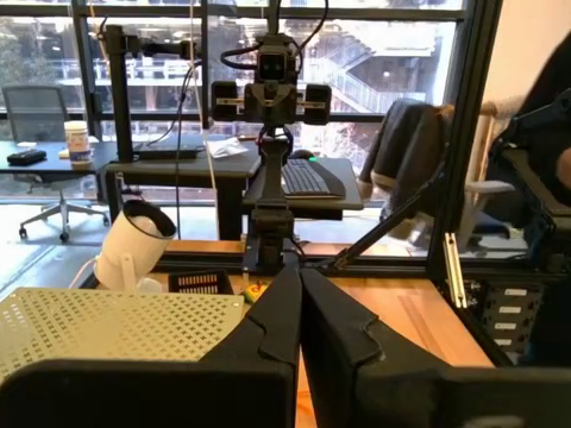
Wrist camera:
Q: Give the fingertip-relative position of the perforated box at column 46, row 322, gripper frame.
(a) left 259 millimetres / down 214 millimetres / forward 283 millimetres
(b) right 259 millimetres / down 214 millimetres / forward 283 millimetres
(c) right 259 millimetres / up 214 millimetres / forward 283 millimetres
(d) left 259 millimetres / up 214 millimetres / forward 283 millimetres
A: (a) left 259 millimetres / down 214 millimetres / forward 283 millimetres
